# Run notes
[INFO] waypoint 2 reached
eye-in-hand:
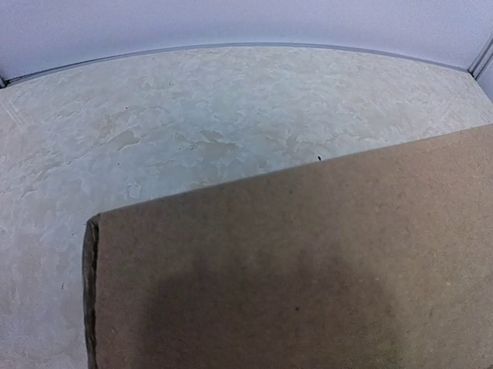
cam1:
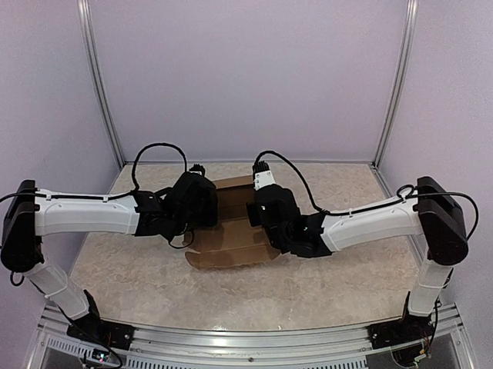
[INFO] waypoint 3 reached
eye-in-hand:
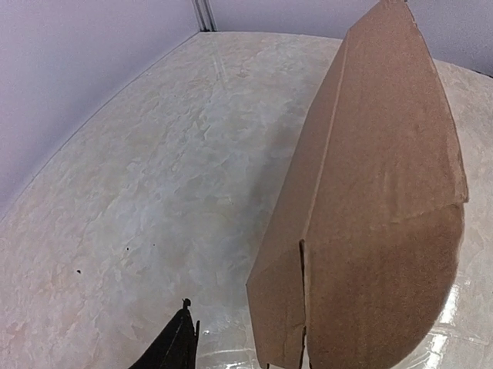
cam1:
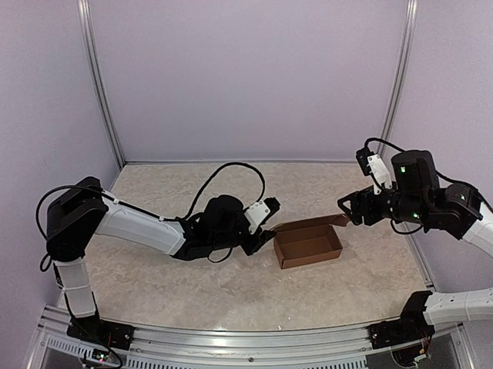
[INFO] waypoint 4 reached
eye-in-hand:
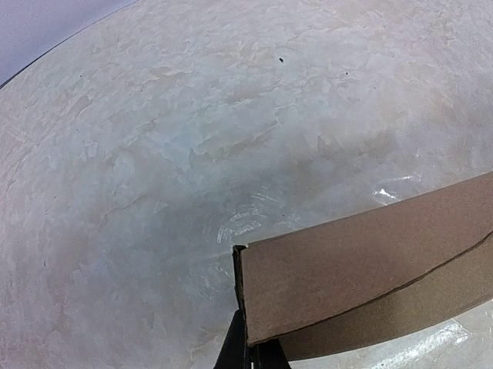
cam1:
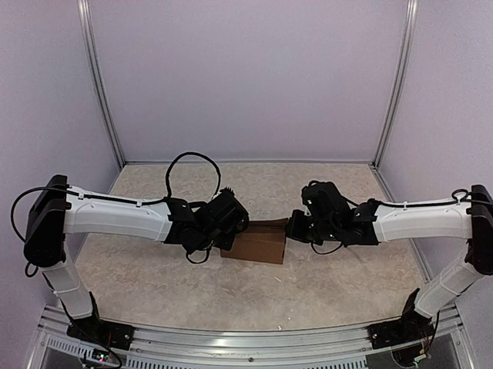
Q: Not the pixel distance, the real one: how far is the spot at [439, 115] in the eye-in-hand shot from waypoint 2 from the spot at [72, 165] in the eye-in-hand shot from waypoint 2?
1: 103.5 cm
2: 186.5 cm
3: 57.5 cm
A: 3
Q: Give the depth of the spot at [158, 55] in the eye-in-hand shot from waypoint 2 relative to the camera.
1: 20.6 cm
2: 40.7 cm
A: 2
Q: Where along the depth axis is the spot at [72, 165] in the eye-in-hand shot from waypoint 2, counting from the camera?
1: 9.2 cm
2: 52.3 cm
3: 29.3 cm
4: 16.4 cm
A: 3
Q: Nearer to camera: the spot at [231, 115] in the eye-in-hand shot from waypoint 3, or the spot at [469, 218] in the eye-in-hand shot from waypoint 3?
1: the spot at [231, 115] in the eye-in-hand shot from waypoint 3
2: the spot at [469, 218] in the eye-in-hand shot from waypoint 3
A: 2
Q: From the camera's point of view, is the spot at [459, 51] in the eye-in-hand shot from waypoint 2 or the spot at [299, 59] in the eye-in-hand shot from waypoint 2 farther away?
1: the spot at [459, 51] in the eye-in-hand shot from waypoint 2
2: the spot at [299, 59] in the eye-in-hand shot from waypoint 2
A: 1
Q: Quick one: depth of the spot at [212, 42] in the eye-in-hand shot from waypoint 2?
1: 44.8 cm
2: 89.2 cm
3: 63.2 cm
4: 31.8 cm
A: 1
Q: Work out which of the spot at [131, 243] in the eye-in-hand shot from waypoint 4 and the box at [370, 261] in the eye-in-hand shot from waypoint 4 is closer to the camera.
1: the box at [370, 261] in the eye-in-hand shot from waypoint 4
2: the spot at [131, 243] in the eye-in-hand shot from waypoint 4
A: 1
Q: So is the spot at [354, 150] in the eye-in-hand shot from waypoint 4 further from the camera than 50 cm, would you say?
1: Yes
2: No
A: 2
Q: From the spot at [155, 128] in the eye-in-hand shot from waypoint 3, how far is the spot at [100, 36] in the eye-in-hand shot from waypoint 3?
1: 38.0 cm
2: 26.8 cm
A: 2
